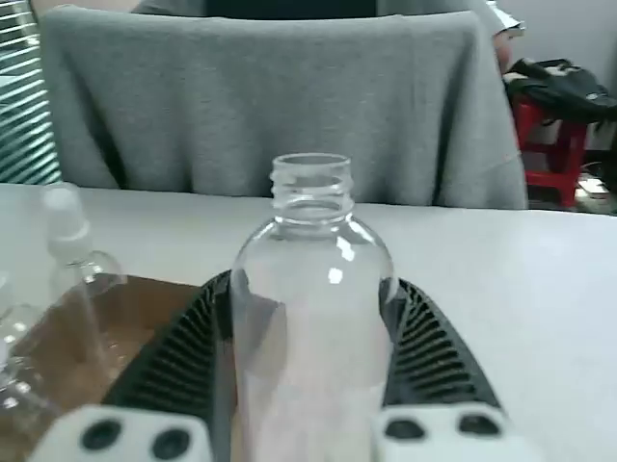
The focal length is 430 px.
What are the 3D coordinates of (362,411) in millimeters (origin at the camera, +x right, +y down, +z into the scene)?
(13, 52, 125)

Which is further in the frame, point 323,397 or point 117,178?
point 117,178

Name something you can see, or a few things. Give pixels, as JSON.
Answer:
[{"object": "capped bottle", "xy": [67, 221]}, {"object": "clear bottle", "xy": [310, 232]}]

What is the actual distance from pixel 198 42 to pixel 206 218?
20.2 cm

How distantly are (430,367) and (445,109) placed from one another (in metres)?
0.484

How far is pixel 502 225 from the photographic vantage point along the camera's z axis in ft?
1.719

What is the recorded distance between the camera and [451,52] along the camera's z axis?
1.597ft

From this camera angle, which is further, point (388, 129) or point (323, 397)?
point (388, 129)

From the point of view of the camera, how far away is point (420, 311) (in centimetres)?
11.4

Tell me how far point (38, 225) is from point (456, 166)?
518 millimetres

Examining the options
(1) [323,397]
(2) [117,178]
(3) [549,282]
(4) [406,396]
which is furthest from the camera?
(2) [117,178]

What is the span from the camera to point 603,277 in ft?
1.438

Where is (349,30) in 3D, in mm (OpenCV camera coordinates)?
(36, -221, 479)

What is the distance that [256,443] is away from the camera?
133 mm

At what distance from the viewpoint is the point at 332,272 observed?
111 mm

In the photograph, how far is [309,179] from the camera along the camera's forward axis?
0.113 metres

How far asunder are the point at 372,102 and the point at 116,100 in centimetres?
32.4

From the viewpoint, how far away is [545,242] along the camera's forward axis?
1.612 ft
